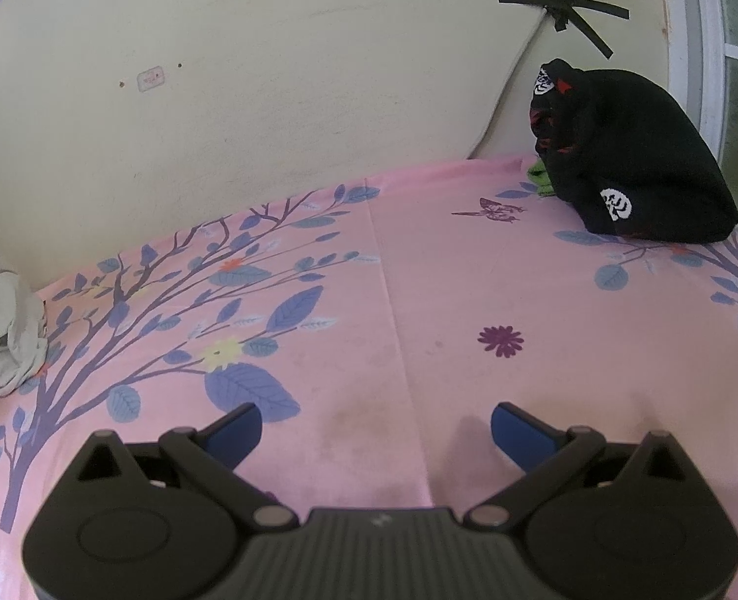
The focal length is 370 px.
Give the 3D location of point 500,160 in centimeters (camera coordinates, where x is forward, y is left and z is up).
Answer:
(47.4, -18.4, 19.9)

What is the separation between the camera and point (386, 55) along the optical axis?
1.274 ft

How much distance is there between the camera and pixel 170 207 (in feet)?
1.449

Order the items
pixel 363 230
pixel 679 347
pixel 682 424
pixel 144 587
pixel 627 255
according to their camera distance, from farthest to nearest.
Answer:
pixel 363 230, pixel 627 255, pixel 679 347, pixel 682 424, pixel 144 587

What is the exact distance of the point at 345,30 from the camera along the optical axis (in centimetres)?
36.1

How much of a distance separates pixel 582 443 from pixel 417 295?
20.1 cm

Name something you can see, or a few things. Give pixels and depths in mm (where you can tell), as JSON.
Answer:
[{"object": "green scrap", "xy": [539, 178], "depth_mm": 420}, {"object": "crumpled white cloth", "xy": [9, 328]}]

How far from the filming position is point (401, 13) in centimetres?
35.7

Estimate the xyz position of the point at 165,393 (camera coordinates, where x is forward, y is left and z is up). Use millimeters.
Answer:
(223, 142, -63)

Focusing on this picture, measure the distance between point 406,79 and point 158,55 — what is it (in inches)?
12.46

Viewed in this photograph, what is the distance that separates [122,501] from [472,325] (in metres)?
0.220

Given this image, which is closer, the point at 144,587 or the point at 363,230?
the point at 144,587

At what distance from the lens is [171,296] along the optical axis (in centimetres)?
33.4

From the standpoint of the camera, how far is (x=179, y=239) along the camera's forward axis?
0.455 meters

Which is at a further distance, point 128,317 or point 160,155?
point 160,155

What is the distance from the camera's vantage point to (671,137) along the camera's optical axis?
0.267m

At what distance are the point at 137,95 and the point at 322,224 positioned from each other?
0.994 feet

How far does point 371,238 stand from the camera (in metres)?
0.365
